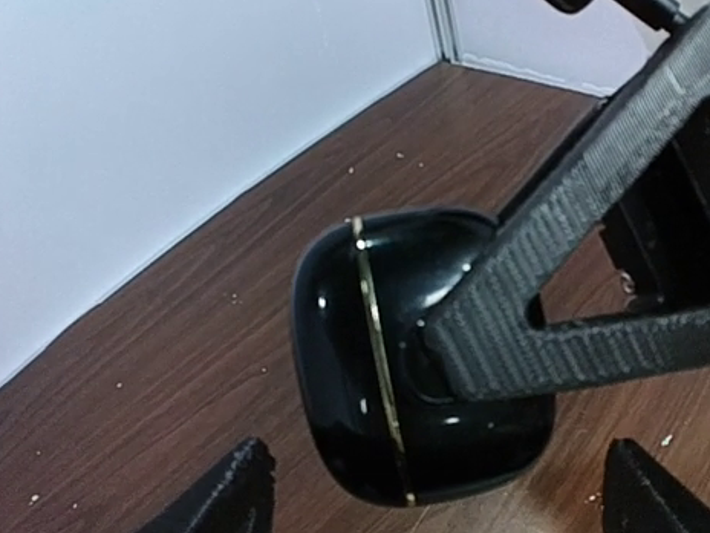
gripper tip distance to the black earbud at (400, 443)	0.019 m
